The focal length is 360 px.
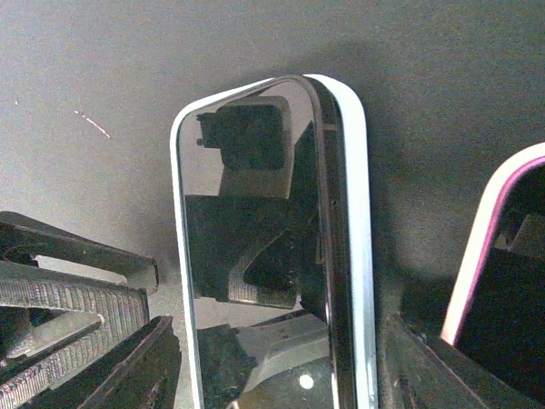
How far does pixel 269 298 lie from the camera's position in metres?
0.10

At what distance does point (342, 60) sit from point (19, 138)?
0.27 m

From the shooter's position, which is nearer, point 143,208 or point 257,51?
point 257,51

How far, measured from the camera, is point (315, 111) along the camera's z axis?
88 millimetres

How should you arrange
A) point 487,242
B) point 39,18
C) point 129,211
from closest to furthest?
point 487,242
point 129,211
point 39,18

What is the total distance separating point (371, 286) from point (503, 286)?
0.03 m

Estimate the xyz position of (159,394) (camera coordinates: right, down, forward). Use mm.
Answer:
(-26, 44, 81)

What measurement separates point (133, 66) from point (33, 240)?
0.300 feet

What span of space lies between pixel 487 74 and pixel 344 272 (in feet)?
0.19

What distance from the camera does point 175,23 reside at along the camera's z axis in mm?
148

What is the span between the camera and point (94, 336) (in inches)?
4.95

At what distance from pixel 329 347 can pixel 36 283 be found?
0.319 feet

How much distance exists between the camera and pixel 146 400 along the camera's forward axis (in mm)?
77

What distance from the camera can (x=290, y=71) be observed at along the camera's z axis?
11.7 cm

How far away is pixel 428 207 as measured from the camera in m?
0.10

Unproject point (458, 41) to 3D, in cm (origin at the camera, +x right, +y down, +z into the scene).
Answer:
(4.6, -4.0, 8.7)

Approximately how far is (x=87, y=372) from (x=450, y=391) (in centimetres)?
6.4

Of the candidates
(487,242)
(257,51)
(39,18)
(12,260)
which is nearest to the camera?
(487,242)

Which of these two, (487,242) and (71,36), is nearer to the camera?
(487,242)

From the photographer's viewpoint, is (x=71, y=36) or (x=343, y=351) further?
(x=71, y=36)

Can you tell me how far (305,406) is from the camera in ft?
0.32

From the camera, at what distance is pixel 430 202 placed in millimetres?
94

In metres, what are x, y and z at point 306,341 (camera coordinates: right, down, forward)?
(0.009, 0.037, 0.095)
